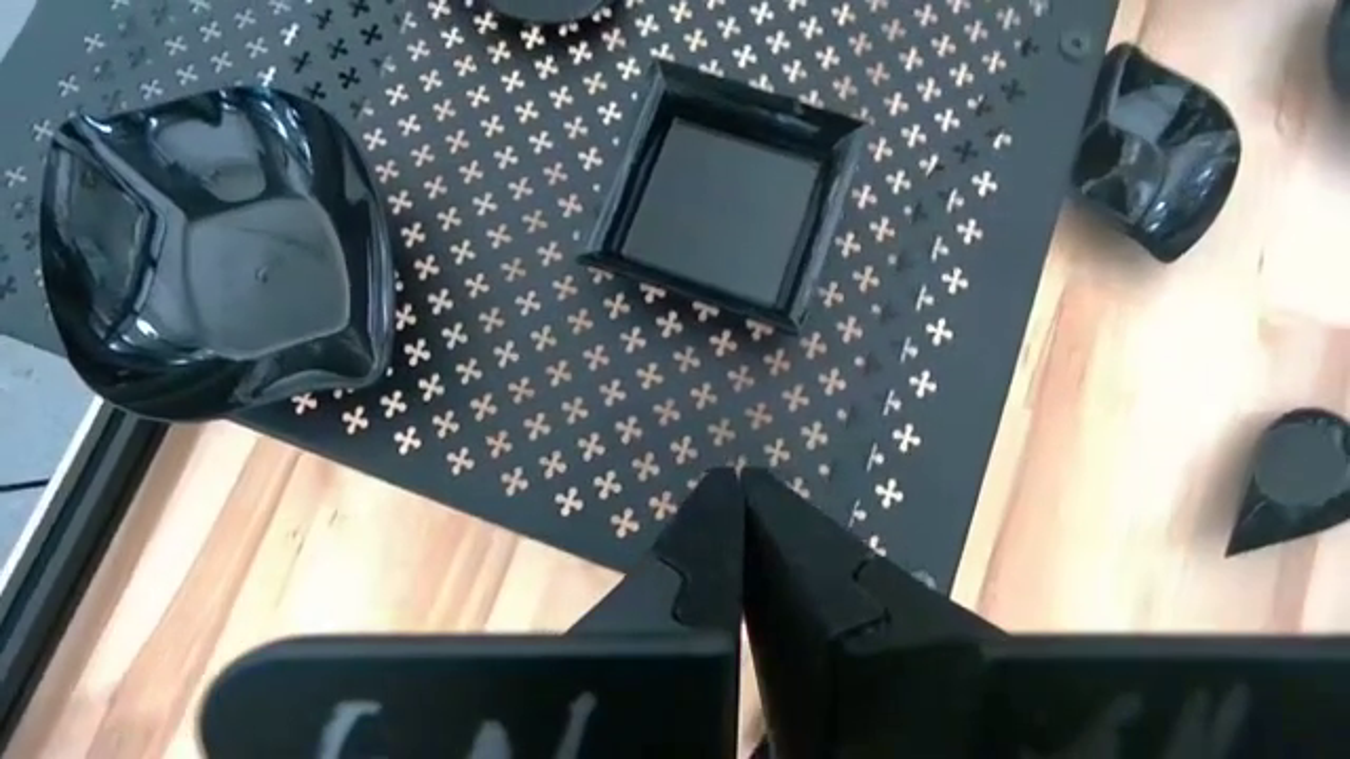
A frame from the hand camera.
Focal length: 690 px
Side to side, the width of the square mini plate is about 6 centimeters.
From the viewpoint of this photo, the square mini plate is 19 centimeters away.
